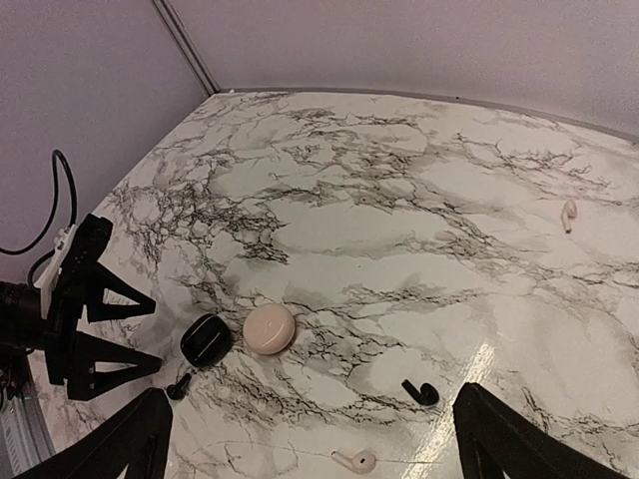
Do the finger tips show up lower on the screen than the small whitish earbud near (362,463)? No.
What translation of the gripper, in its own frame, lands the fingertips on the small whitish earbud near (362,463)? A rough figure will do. Move 4 centimeters right, 15 centimeters down and 6 centimeters forward.
